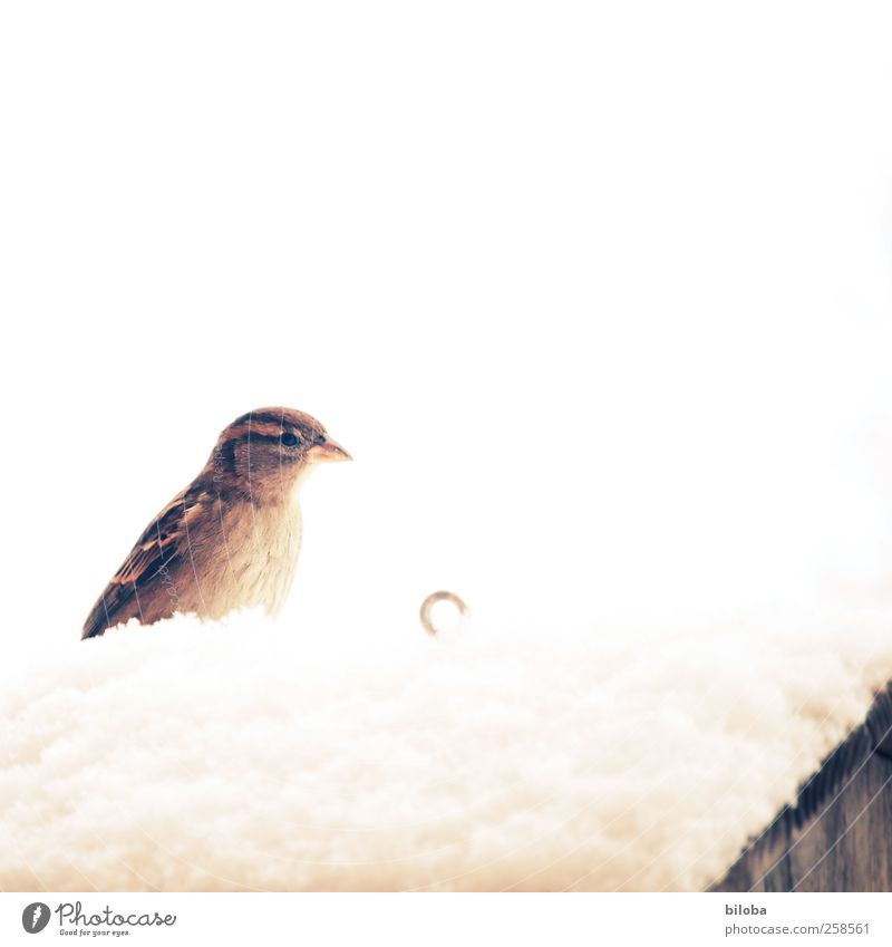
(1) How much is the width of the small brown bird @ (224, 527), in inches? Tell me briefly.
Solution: The small brown bird @ (224, 527) has a width of 2 inches.
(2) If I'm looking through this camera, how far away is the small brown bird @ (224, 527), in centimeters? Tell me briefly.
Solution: Along the camera's viewing axis, the small brown bird @ (224, 527) is 48 centimeters out.
